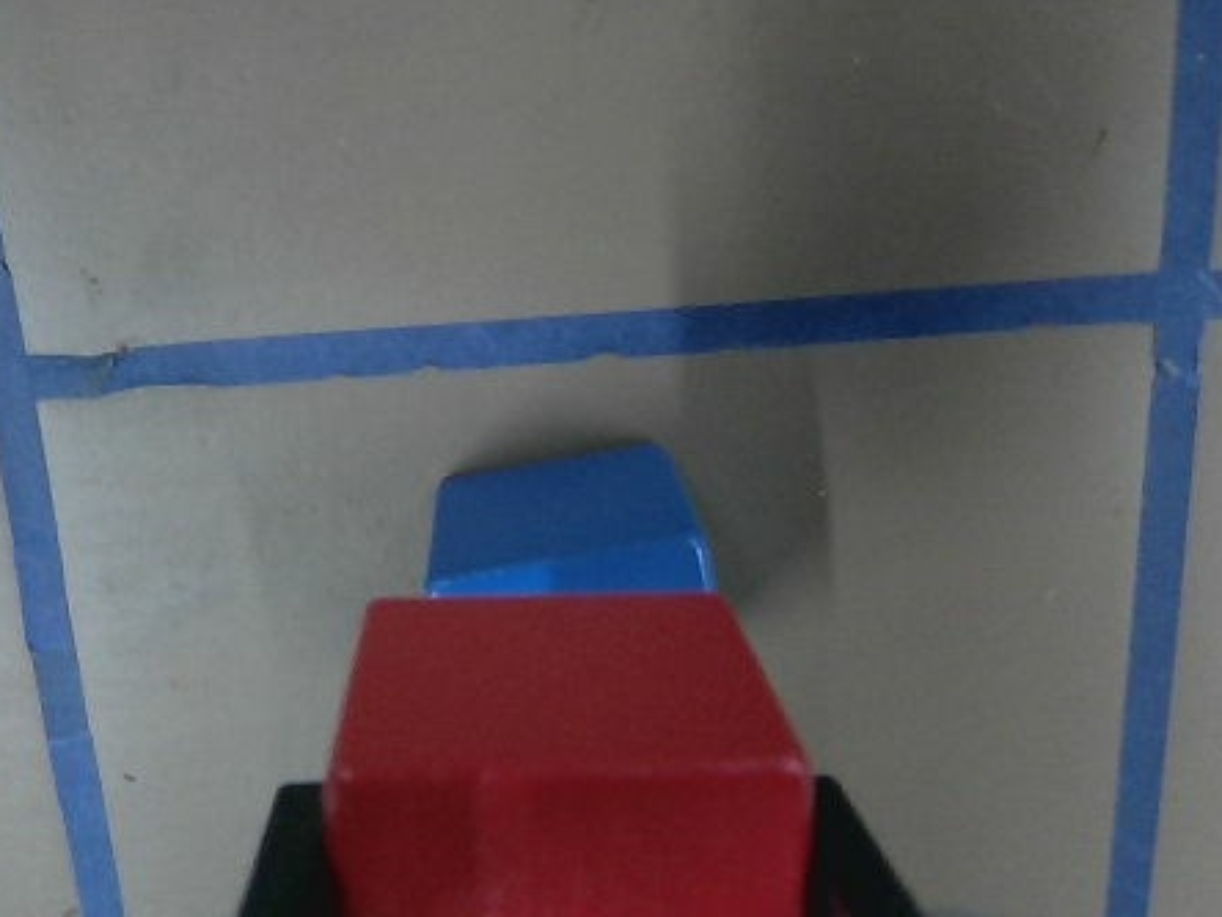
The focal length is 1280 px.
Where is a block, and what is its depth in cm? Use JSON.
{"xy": [573, 788], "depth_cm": 13.4}
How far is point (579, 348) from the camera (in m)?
0.26
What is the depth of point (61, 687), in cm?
28.4
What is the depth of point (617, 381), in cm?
26.2
